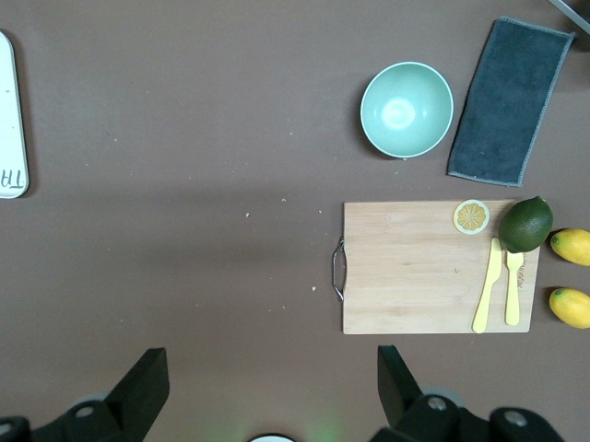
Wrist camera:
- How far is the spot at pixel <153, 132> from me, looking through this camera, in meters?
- Close to 0.58 m.
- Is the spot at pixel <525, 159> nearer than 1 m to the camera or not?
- Yep.
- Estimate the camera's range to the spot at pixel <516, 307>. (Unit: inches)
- It's about 24 in away.
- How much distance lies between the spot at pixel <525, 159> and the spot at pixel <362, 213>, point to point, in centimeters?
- It comes to 27 cm.
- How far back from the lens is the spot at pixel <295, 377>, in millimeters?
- 664 mm, roughly.
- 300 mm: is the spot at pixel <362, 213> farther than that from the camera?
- Yep.
